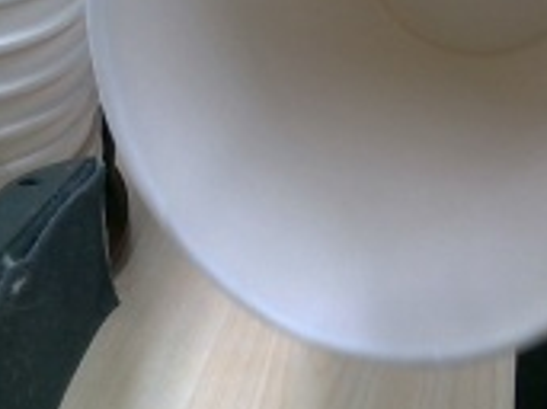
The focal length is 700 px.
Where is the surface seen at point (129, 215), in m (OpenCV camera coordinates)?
(-0.058, 0.004, 0.288)

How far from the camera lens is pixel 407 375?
0.26m

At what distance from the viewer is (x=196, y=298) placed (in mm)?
265

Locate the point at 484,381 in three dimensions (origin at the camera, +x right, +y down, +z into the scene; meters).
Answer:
(0.078, 0.065, 0.258)

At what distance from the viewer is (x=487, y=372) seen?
0.856ft

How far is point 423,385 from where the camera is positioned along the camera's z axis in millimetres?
253

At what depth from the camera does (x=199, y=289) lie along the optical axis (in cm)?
26.8

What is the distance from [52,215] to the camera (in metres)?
0.09

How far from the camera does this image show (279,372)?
248mm

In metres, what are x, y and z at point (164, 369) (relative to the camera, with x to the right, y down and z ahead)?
(-0.037, 0.056, 0.243)

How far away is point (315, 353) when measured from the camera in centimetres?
25.6

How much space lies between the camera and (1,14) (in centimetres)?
16.8
